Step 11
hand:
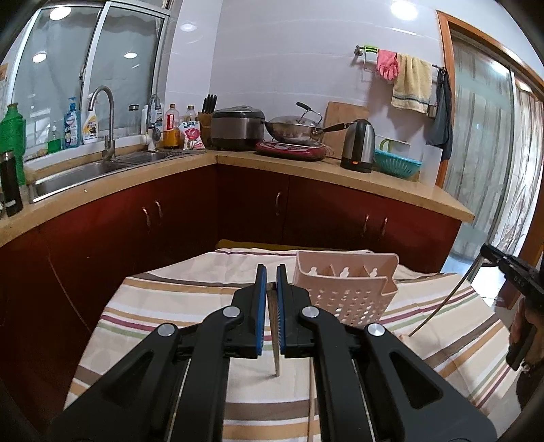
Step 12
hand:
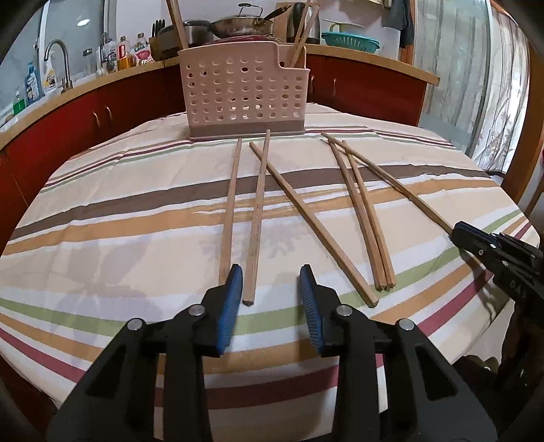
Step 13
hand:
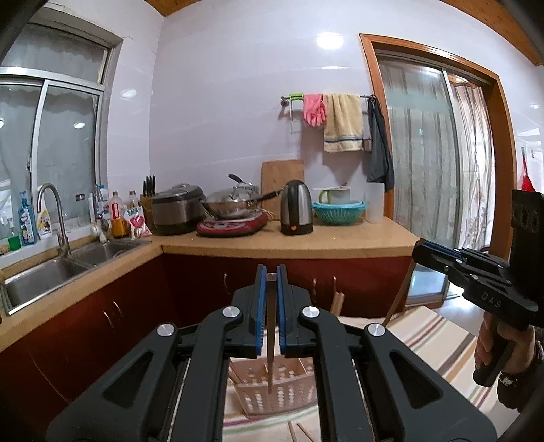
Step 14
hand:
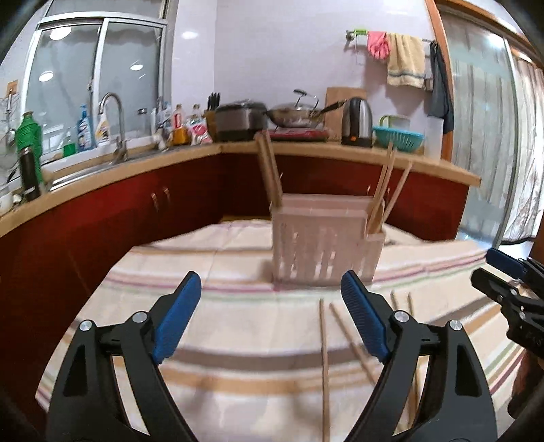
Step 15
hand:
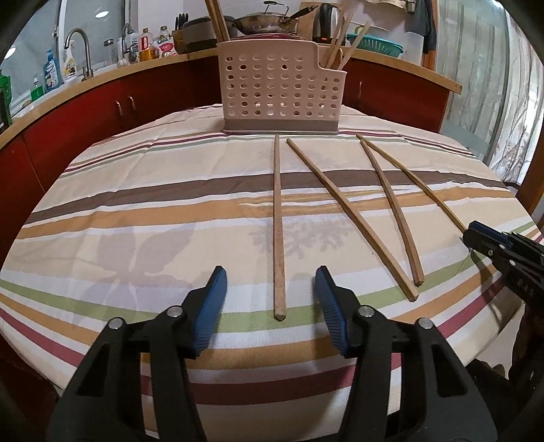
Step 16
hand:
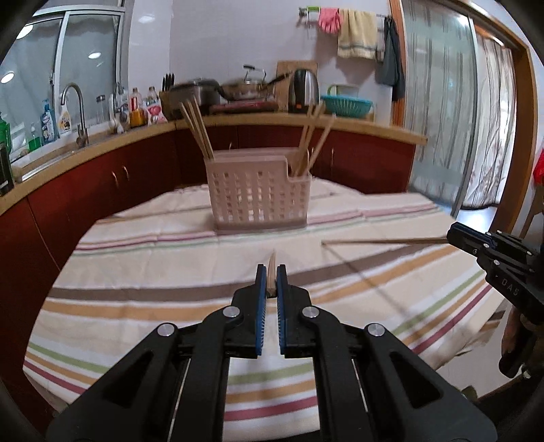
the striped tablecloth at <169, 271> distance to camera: 30.5 centimetres
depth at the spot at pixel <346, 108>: 89.6 centimetres
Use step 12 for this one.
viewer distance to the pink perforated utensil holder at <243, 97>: 25.5 centimetres
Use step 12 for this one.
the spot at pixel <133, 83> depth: 57.5 centimetres
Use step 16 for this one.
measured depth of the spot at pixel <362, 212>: 47.2 centimetres
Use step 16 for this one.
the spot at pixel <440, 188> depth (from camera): 134.5 centimetres
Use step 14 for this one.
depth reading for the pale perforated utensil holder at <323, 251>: 30.6 centimetres
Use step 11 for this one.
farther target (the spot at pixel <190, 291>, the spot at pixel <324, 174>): the spot at pixel <324, 174>
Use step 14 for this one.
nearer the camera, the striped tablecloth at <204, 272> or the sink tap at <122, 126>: the striped tablecloth
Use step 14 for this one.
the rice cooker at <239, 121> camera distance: 101.2 centimetres
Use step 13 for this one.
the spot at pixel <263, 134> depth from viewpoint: 124.7 centimetres
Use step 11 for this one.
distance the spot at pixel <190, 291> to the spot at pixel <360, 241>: 64.0 centimetres
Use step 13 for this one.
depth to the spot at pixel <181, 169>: 141.0 centimetres
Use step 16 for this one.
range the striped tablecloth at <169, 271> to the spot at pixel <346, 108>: 102.6 centimetres
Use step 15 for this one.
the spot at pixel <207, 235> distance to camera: 15.4 centimetres
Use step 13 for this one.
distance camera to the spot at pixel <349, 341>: 6.5 centimetres
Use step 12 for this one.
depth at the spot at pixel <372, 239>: 15.2 centimetres
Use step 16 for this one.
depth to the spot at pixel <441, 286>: 25.8 centimetres
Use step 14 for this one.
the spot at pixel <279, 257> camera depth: 32.3 centimetres
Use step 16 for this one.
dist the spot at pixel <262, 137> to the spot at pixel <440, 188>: 157.0 centimetres
